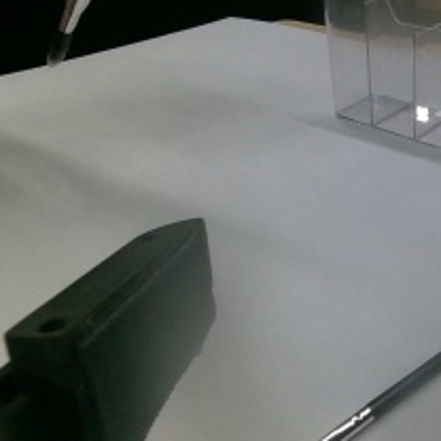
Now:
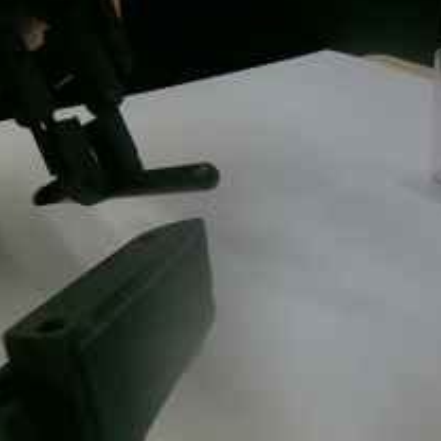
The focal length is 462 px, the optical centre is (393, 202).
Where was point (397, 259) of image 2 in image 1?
[304, 183]
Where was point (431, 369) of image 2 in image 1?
[337, 261]
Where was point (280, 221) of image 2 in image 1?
[189, 165]
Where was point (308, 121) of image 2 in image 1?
[213, 80]
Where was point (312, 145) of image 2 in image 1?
[218, 99]
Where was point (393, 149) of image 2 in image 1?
[299, 96]
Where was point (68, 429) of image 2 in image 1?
on the gripper
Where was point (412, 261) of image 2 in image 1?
[319, 183]
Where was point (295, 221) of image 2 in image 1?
[204, 163]
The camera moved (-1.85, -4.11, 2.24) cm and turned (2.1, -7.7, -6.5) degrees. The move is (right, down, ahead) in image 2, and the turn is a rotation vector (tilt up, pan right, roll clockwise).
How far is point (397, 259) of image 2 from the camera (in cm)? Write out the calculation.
Match in image 1: (304, 183)
Lens distortion: small
Without the rotation = (304, 183) rotated by (-2.1, 7.7, 6.5) degrees = (369, 194)
Parallax in y = 194 − 259 = -65 px
Pixels from centre = 194 − 202 = -8 px
Depth = (focal length × move down − pixels from centre × move ahead) ÷ parallax = (462 × (-4.11) − (-8) × 2.24) ÷ (-65) = (-1898.82 − (-17.92)) ÷ (-65) = -1880.9 ÷ (-65) = 28.9 cm
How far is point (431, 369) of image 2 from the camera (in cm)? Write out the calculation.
Match in image 1: (337, 261)
Lens distortion: small
Without the rotation = (337, 261) rotated by (-2.1, 7.7, 6.5) degrees = (392, 275)
Parallax in y = 275 − 369 = -94 px
Pixels from centre = 275 − 202 = 73 px
Depth = (focal length × move down − pixels from centre × move ahead) ÷ parallax = (462 × (-4.11) − 73 × 2.24) ÷ (-94) = (-1898.82 − 163.52) ÷ (-94) = -2062.34 ÷ (-94) = 21.9 cm
